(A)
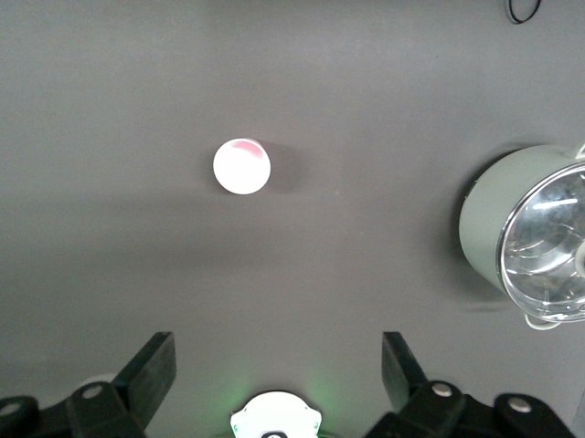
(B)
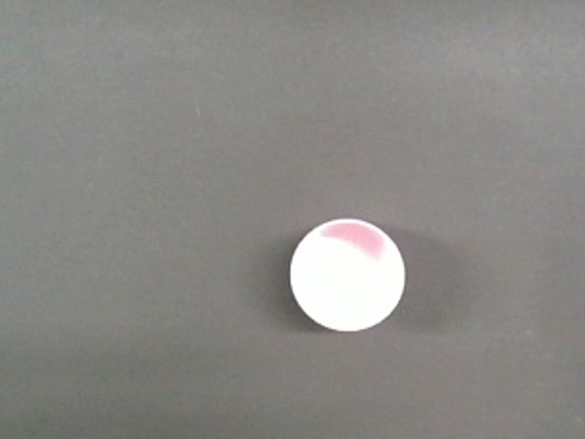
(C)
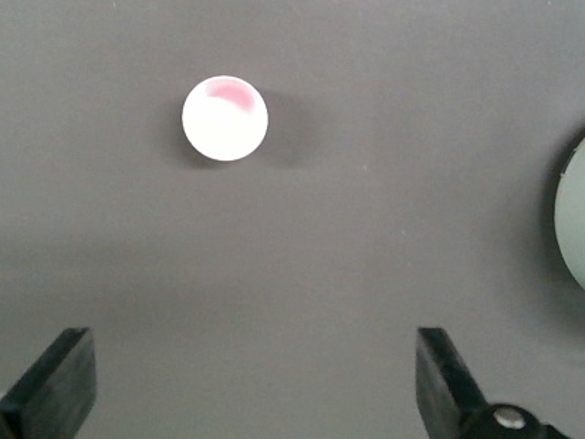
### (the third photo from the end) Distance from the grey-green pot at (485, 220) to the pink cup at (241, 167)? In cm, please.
36.9

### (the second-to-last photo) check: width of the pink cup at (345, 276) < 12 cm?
yes

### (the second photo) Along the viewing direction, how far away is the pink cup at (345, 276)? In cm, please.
51.4

